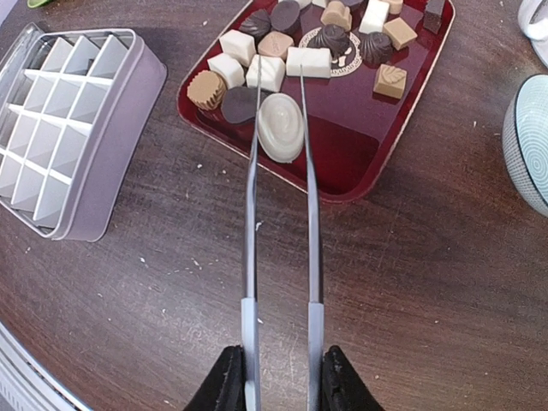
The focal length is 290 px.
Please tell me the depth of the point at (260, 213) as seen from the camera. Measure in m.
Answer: 0.211 m.
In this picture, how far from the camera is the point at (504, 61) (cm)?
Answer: 20.1 cm.
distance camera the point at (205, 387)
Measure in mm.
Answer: 66 mm.
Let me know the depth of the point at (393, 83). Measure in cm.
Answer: 19.4 cm.
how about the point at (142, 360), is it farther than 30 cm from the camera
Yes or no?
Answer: No.
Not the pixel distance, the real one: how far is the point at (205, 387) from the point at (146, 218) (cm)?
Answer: 18.4 cm.
